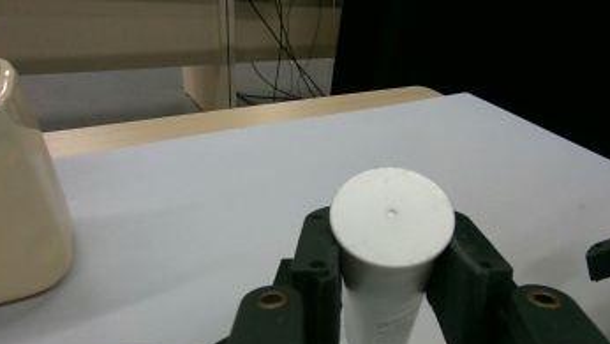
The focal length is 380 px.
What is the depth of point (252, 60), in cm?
165.8
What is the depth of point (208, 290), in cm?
24.6
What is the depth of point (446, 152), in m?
0.453
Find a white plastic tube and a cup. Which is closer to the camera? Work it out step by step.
White plastic tube: at (390, 210), depth ~ 9.1 cm
Cup: at (23, 214), depth ~ 18.8 cm
Comparison: 9.1 < 18.8
Closer: white plastic tube
